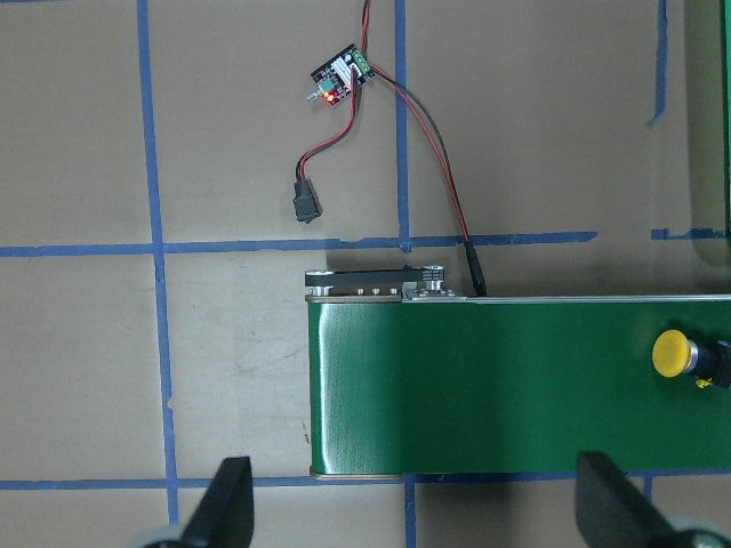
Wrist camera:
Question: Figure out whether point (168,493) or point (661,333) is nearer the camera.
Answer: Should be point (661,333).

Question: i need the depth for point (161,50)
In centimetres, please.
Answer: The camera is 49.5 cm from point (161,50).

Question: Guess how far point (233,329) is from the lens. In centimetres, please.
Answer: Point (233,329) sits about 52.2 cm away.

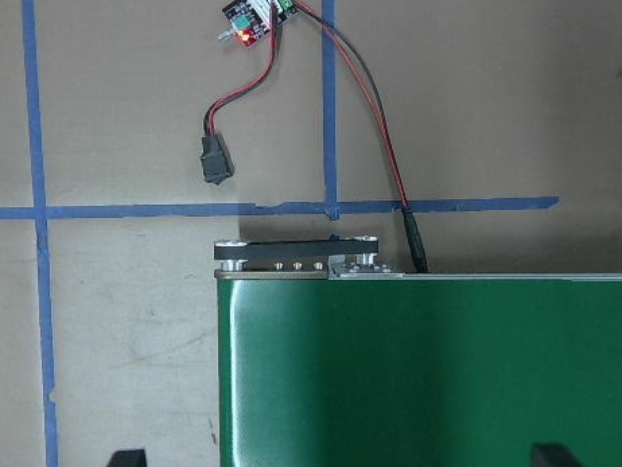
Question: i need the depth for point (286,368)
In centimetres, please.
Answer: The camera is 44.4 cm from point (286,368).

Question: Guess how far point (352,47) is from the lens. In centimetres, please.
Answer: Point (352,47) sits about 50.3 cm away.

